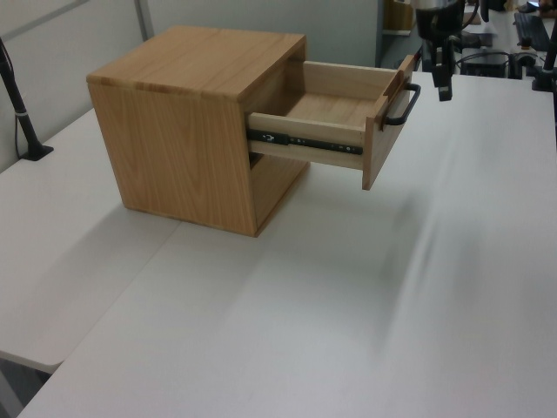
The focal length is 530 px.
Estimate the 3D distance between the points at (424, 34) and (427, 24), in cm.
1.9
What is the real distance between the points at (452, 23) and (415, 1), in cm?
7.3
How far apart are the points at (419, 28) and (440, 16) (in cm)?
4.8
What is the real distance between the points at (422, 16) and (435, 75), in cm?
10.3
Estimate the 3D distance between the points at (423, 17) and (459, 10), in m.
0.059
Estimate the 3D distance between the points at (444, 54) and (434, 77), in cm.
4.1
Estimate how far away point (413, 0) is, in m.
0.894
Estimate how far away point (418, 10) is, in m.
0.925
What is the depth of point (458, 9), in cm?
89.0
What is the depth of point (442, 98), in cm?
98.9
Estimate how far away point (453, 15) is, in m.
0.890
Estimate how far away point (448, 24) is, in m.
0.894
